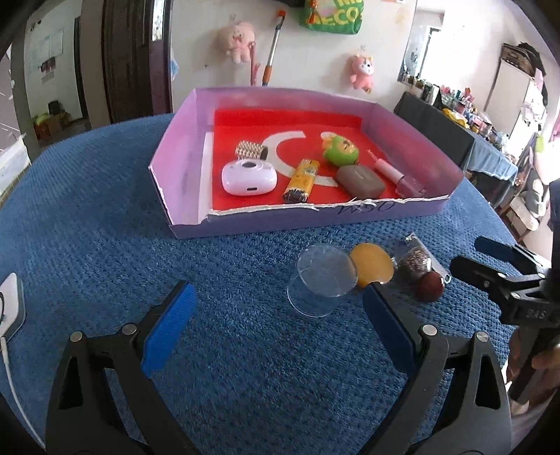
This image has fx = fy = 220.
Let me know whether the surface at (385, 134) is farther from the camera than 29 inches.
A: Yes B: No
B
What's the as-the-crow-flies distance from the surface at (190, 139) to the surface at (304, 99)?
A: 4.5 inches B: 7.3 inches
B
In the actual world, the surface at (277, 50) is how far from the surface at (385, 134)?
A: 85.9 inches B: 57.4 inches C: 38.4 inches D: 25.7 inches
C
